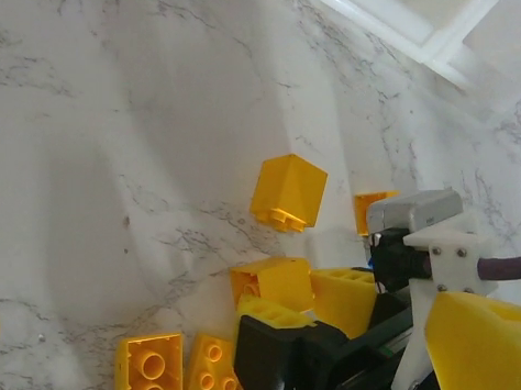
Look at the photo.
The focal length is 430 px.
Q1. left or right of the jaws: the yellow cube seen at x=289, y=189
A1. right

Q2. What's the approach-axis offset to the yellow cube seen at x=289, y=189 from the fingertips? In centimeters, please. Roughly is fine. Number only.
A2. 16

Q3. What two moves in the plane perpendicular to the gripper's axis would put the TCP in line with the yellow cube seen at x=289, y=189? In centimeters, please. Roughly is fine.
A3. right by 5; down by 7

